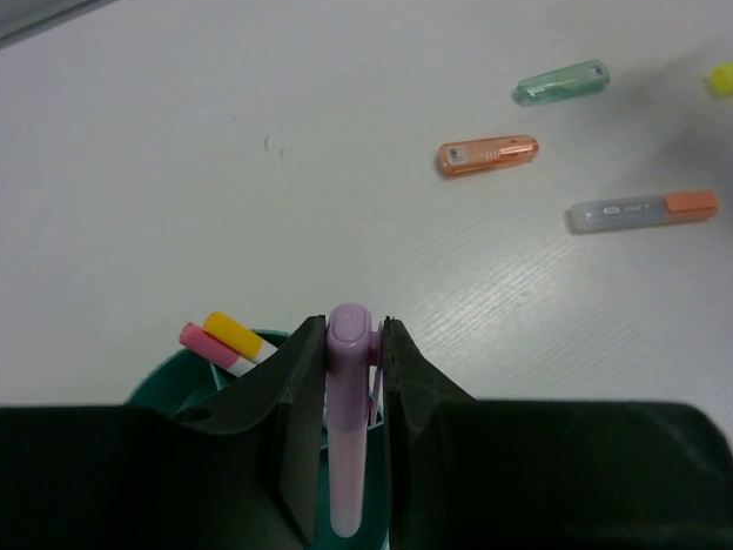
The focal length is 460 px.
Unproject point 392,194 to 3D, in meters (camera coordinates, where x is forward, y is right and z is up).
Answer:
(0.376, 0.022, 0.066)

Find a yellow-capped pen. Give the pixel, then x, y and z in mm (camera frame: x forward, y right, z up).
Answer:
[234, 336], at (233, -67, -31)

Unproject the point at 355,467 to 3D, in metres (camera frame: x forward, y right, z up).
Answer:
(0.173, -0.004, -0.072)

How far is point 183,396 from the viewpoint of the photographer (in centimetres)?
25.5

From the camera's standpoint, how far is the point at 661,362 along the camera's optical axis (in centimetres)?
33.4

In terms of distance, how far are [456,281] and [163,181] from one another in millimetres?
250

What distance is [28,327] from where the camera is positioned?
339 millimetres

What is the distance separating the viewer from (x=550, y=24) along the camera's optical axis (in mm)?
435

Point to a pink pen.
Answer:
[201, 341]

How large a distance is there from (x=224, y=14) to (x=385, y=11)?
6.03 inches

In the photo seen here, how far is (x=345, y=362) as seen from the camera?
0.137 metres

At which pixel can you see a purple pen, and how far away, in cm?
(347,438), 16.0 cm

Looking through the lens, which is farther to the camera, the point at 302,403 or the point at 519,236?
the point at 519,236

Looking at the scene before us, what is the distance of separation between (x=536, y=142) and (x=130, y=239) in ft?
1.111

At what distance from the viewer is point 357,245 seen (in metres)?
0.362

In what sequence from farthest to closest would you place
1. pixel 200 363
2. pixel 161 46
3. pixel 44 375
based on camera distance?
pixel 161 46
pixel 44 375
pixel 200 363

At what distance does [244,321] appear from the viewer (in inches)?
13.45

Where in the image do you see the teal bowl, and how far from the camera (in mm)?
[157, 386], 241 mm

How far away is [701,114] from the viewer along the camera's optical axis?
0.404 m

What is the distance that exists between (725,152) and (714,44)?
0.120 metres

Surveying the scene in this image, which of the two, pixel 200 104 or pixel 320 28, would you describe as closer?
pixel 200 104
